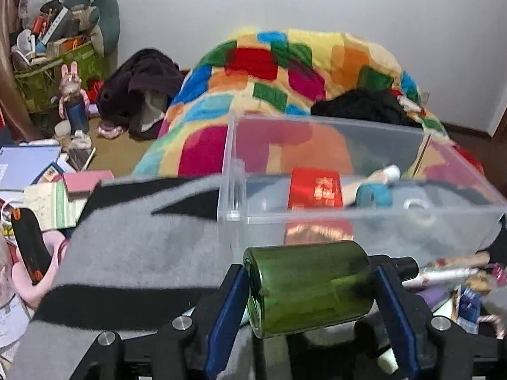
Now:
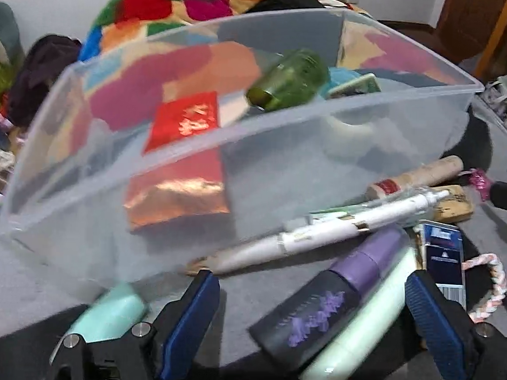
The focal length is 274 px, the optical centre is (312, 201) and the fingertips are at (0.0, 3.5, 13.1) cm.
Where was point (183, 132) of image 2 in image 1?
[316, 195]
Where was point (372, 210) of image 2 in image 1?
[431, 272]
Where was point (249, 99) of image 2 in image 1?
[365, 188]
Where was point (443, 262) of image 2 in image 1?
[467, 310]
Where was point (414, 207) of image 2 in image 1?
[456, 276]
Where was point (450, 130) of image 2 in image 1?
[485, 235]
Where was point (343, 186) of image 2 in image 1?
[416, 256]
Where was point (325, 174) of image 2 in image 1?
[405, 247]
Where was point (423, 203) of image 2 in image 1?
[461, 275]
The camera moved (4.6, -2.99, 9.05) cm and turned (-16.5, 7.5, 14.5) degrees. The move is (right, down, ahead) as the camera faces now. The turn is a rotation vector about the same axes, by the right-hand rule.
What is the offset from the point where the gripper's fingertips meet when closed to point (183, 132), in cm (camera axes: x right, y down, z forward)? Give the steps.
Match in image 1: (316, 195)
Lens distortion: too large to triangulate
Depth by eye ≈ 16.7 cm
Right of the camera ≈ -8.8 cm
Down from the camera ≈ -4.7 cm
From the fingertips = (right, down, depth) - fingertips = (-8.8, -4.7, 16.7) - (0.0, 3.5, 13.1) = (-8.8, -8.2, 3.6) cm
Between the fingers? no
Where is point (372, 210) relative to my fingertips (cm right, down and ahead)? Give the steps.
Match in image 1: (431, 272)
Lens distortion: too large to triangulate
Depth by eye ≈ 13.4 cm
Right of the camera = (x - centre x) × depth / focal length = (372 - 312) × 13.4 / 274 = 2.9 cm
Down from the camera = (y - centre y) × depth / focal length = (210 - 201) × 13.4 / 274 = 0.4 cm
From the fingertips = (right, down, depth) - fingertips = (2.9, 0.4, 13.4) - (0.0, 3.5, 13.1) = (2.9, -3.1, 0.3) cm
Between the fingers? no
